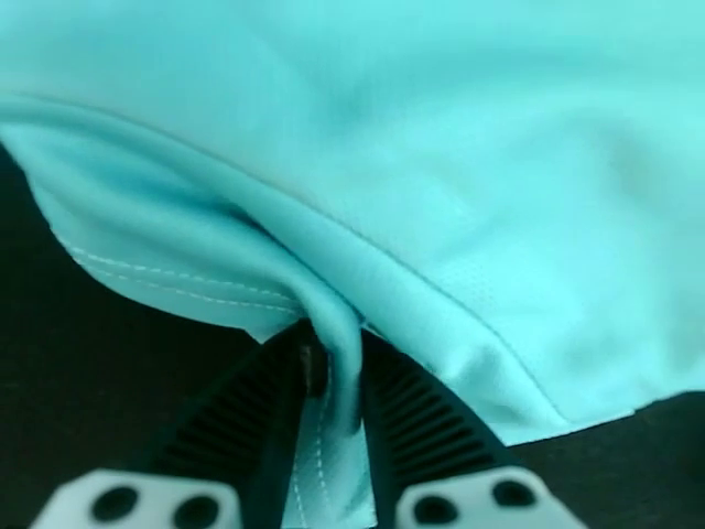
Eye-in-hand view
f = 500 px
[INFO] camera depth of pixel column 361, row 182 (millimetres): 116
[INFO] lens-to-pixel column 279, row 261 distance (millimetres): 119
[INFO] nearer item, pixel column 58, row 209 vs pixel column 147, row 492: pixel column 147, row 492
